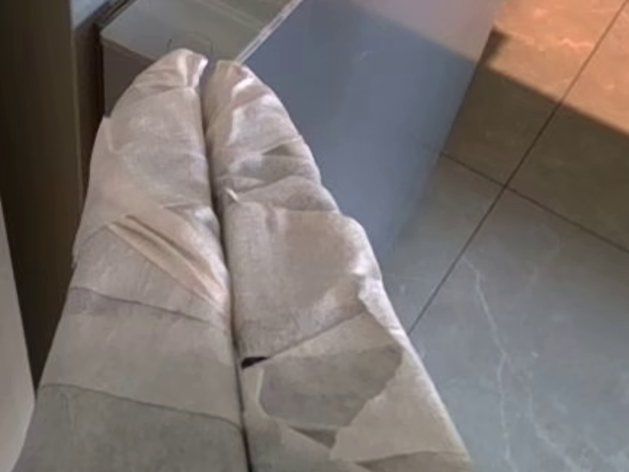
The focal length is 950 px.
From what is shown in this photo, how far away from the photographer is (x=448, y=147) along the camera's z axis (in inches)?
54.92

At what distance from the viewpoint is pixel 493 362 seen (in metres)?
1.234

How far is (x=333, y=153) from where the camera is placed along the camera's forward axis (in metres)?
0.644

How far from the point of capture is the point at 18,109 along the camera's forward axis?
406mm

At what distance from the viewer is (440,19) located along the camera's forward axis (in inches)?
28.87

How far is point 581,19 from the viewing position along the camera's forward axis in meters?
1.572

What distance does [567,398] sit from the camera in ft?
4.029

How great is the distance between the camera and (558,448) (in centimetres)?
119.6

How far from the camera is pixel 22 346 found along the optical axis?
54.0 cm
